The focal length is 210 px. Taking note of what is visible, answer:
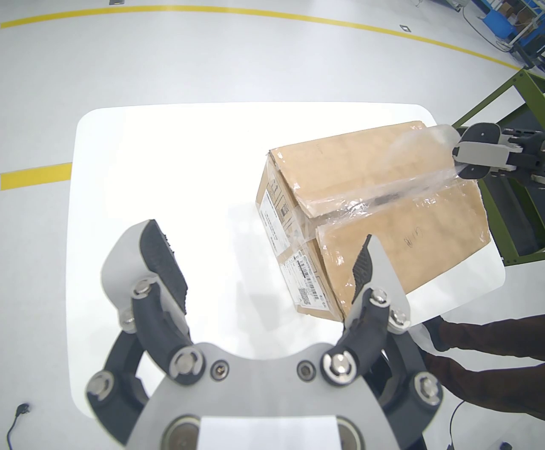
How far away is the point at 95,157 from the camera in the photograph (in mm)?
396

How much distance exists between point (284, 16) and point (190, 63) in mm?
1180

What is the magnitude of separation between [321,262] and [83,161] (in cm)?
49.1

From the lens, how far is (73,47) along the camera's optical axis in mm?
1226

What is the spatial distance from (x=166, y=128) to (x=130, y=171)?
0.13m

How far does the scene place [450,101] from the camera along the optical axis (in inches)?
73.87

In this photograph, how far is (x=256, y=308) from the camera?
1.178ft

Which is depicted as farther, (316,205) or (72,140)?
(72,140)

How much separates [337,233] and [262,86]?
5.112 feet

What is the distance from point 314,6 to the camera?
6.428 feet

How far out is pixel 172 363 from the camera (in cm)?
5.9

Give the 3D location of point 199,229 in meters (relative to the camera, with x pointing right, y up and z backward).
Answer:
(-0.124, -0.003, -0.389)

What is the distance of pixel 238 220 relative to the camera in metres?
0.41

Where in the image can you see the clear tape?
(409,145)

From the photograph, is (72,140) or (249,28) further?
(249,28)

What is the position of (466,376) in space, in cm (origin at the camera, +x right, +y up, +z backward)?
(81.8, -59.9, -72.8)

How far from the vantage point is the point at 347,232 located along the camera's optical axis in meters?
0.25

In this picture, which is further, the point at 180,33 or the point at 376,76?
the point at 376,76
